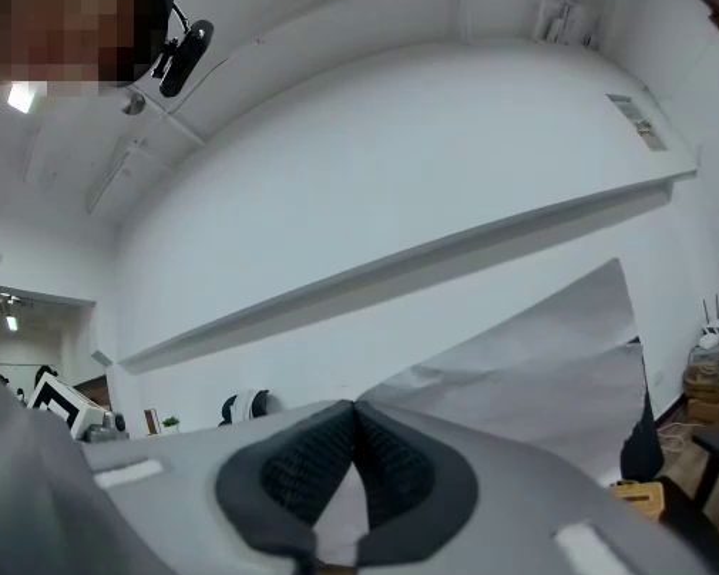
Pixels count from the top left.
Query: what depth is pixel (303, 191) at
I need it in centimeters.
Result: 111cm
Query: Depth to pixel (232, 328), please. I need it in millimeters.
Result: 1250mm
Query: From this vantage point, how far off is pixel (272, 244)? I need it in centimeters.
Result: 109cm
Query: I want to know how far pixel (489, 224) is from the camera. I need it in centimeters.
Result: 87cm
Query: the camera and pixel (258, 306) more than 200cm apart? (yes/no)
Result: no
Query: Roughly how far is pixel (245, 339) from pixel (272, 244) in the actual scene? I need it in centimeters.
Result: 62cm
